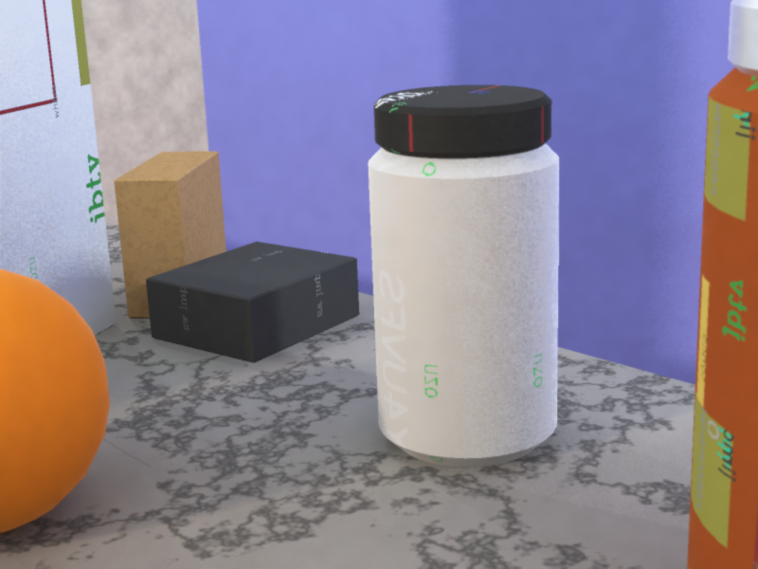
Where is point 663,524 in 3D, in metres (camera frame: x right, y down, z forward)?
(0.081, 0.068, 0.331)

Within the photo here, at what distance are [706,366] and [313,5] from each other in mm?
584

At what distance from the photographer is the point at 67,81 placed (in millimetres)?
478

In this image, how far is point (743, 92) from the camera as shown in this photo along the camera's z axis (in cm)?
21.8

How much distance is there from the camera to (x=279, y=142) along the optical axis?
83.6 centimetres

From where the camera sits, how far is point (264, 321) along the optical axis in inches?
18.51

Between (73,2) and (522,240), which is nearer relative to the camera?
(522,240)

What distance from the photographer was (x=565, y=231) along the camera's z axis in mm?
665

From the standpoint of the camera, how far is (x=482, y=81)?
2.243 feet

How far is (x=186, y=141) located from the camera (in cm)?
361.9

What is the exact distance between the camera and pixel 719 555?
0.788ft

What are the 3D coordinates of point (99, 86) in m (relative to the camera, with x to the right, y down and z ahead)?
(-0.822, -0.580, 3.407)

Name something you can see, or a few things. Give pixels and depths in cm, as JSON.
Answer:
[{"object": "jar", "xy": [465, 271], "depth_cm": 34.6}]

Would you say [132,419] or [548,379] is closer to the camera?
[548,379]

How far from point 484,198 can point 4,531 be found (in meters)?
0.167

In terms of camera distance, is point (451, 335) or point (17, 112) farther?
point (17, 112)

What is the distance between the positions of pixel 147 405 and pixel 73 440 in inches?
4.29

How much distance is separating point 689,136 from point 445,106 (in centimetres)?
29.0
